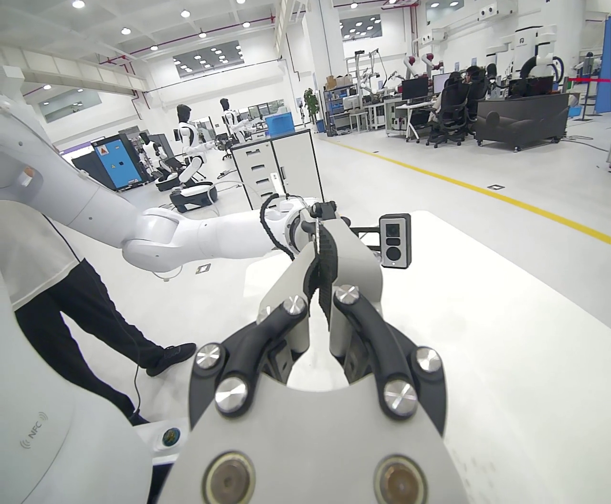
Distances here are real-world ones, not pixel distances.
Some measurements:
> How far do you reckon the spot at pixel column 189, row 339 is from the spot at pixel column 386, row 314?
~145.4 cm
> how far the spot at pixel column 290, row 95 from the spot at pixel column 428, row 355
~702.6 cm
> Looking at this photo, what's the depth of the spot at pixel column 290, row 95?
~592.4 cm
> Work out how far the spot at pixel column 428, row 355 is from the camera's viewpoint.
~7.0 cm
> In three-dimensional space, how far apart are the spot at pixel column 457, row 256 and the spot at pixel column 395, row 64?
~722.3 cm
